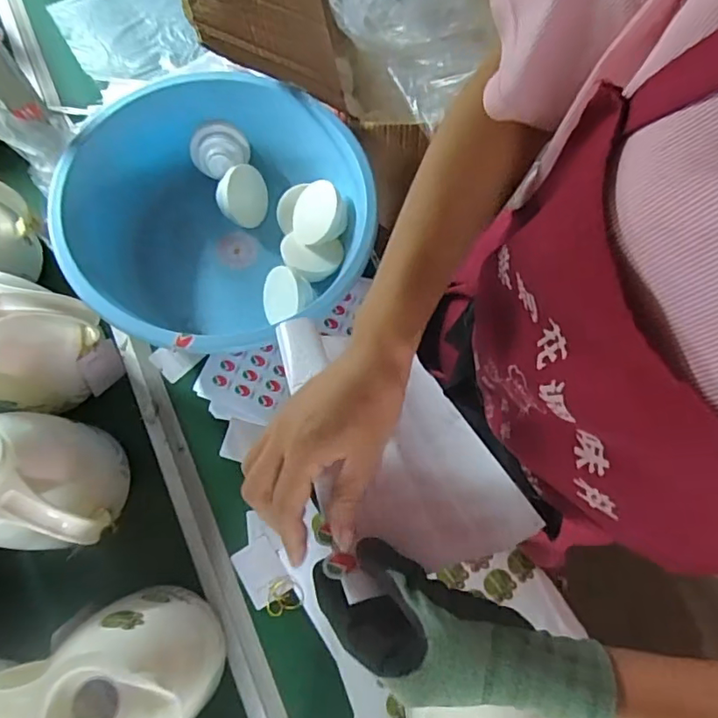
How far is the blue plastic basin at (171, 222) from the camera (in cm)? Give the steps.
Edge pixels: (47, 212), (376, 212)
True span ≈ 42.5 cm
Apparent span = 376 − 47 = 329 px
Focal length ≈ 540 px
Depth = focal length × true span ÷ apparent span = 540 × 42.5 ÷ 329 = 69.8 cm
